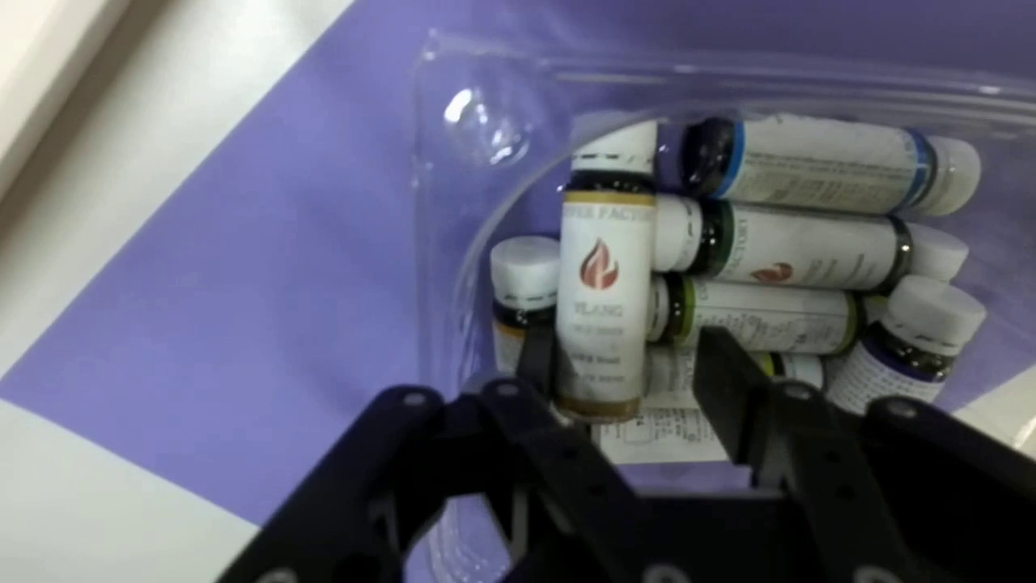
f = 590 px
How long does the blue-banded bottle located at (x=834, y=161) measure from end to end? Tell me briefly.
85 millimetres, roughly.
Can you estimate how wide the blue-banded bottle located at (x=834, y=161) actually is? Tell me briefly.
It's about 24 millimetres across.
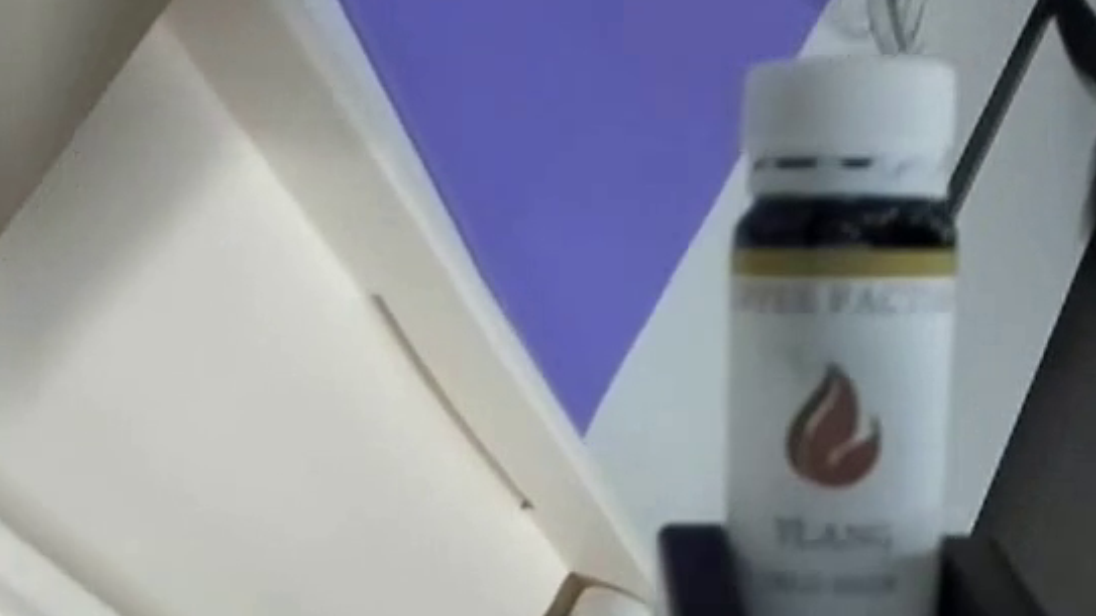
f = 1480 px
How long does the white cap located at (x=850, y=128) measure from end to end? Tell me briefly.
22 millimetres, roughly.
Can you estimate how wide the white cap located at (x=850, y=128) actually is? Tell me briefly.
It's about 14 millimetres across.
